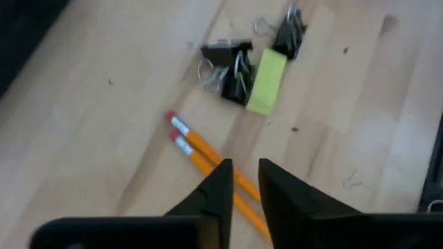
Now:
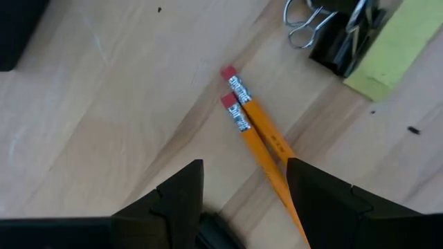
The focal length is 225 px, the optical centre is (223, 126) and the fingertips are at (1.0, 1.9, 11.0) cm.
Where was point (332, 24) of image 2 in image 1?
[228, 76]
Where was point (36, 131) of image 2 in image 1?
out of view
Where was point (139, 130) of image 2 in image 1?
[102, 178]
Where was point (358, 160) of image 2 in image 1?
[272, 156]
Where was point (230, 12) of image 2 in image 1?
[162, 78]
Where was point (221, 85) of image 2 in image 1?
[167, 126]
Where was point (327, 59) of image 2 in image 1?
[231, 95]
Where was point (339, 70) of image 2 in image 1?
[240, 101]
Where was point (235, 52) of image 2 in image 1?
[171, 103]
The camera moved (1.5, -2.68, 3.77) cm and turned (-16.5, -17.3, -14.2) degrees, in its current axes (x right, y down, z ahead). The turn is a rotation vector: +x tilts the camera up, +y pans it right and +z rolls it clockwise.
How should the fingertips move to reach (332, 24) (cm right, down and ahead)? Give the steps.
Same point in image 1: (228, 76)
Lens distortion: small, but the parallax is too slight for a reliable depth
Estimated depth ≈ 9.9 cm
Right of the camera = (x − centre x) × depth ÷ focal length = (332 − 223) × 9.9 ÷ 225 = 4.8 cm
Down from the camera = (y − centre y) × depth ÷ focal length = (24 − 126) × 9.9 ÷ 225 = -4.5 cm
From the fingertips = (right, down, depth) − fingertips = (4.8, -4.5, 9.9) − (1.0, 1.9, 11.0) = (3.8, -6.4, -1.1) cm
Would closing now pinch that exact spot? no
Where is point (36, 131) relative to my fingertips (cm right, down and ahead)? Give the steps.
Same point in image 1: out of view, so can't triangulate
Estimated depth ≈ 12.7 cm
Right of the camera ≈ -10.7 cm
Down from the camera ≈ 0.2 cm
From the fingertips = (right, down, depth) − fingertips = (-10.7, 0.2, 12.7) − (1.0, 1.9, 11.0) = (-11.7, -1.7, 1.7) cm
Would closing now pinch that exact spot? no
